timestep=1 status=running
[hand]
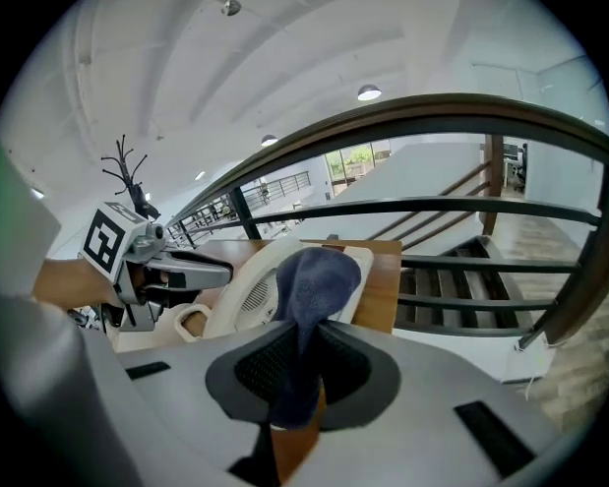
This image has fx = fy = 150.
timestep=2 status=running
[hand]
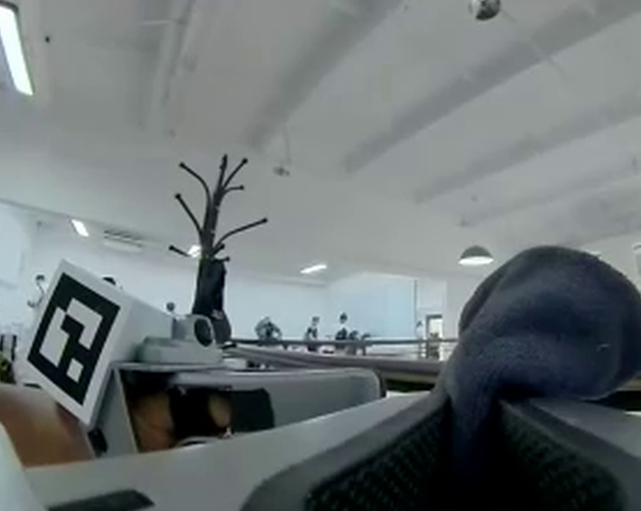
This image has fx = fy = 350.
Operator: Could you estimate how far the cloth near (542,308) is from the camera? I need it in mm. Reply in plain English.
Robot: The cloth near (542,308) appears at a camera distance of 94 mm.
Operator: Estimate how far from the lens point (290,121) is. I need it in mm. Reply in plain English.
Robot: The camera sees point (290,121) at a depth of 5069 mm.
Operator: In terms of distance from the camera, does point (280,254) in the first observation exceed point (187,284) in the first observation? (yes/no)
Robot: Yes.
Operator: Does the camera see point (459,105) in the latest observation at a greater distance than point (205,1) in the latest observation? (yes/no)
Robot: Yes.
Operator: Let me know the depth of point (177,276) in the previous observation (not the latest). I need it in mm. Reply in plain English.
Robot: The distance from the camera to point (177,276) in the previous observation (not the latest) comes out to 138 mm.
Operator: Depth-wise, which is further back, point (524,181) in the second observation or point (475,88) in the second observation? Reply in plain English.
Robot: Between point (524,181) in the second observation and point (475,88) in the second observation, the one lying at greater depth is point (524,181) in the second observation.
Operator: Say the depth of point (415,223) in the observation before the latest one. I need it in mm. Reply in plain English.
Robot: Point (415,223) in the observation before the latest one sits 1691 mm from the camera.
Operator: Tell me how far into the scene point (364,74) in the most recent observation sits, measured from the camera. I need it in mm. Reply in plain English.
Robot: Point (364,74) in the most recent observation has a depth from the camera of 4042 mm.
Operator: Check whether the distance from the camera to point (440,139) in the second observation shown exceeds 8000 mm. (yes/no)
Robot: No.
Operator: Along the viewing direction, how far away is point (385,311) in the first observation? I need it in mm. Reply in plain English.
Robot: Point (385,311) in the first observation sits 175 mm from the camera.
